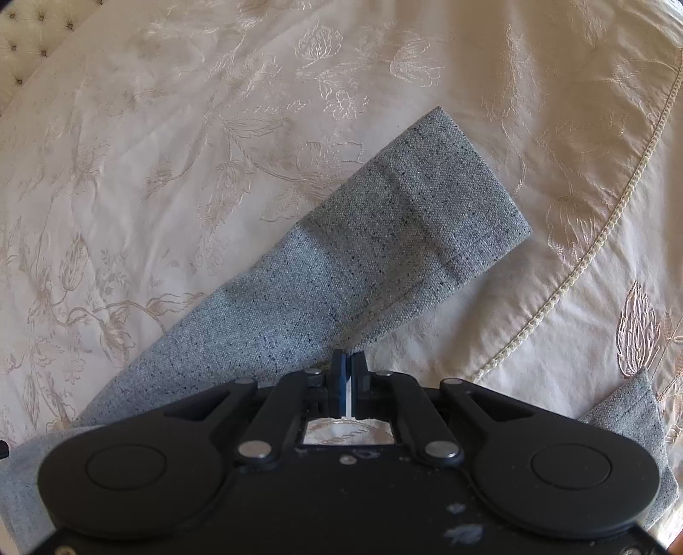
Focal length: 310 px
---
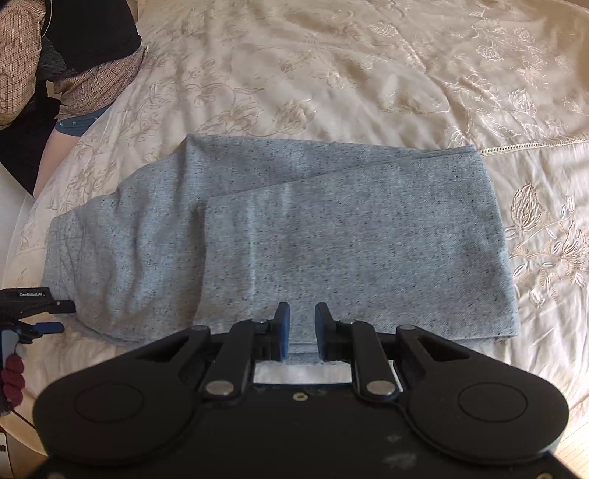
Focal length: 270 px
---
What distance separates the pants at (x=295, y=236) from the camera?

24.7 cm

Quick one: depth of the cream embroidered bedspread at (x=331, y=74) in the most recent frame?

33.1 cm

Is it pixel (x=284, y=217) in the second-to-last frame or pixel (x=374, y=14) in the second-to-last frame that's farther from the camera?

Pixel (x=374, y=14) in the second-to-last frame

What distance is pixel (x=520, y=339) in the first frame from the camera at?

14.6 cm

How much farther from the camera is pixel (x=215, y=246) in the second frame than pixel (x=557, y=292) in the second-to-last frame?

11.1 cm

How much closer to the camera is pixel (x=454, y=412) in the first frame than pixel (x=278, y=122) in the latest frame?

23.9 cm

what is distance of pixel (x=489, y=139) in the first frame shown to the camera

17.8 cm

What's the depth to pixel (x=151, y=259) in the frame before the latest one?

19.6 cm

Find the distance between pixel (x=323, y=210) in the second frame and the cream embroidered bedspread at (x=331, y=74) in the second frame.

22.2 cm

